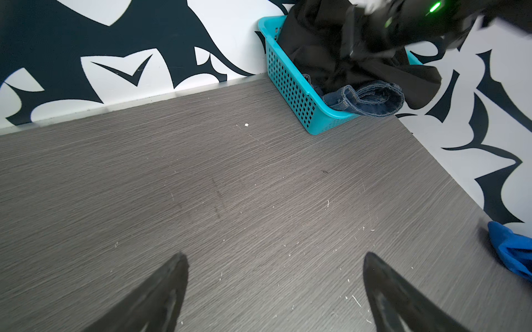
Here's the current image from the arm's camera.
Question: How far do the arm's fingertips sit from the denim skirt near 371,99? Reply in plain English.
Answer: It measures 0.299m.

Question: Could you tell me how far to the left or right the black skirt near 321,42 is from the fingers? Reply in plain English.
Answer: That's 0.102m right.

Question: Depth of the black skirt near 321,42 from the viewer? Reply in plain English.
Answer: It's 0.373m away.

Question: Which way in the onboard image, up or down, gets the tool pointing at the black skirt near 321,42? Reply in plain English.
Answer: The answer is up.

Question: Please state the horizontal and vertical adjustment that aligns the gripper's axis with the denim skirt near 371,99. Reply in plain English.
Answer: You'd move 0.163m right and 0.034m up.

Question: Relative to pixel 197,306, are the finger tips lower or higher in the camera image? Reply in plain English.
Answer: In the camera image, the finger tips appear higher than pixel 197,306.

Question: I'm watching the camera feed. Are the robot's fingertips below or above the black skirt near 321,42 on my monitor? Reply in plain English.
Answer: In the shot, the robot's fingertips are below the black skirt near 321,42.

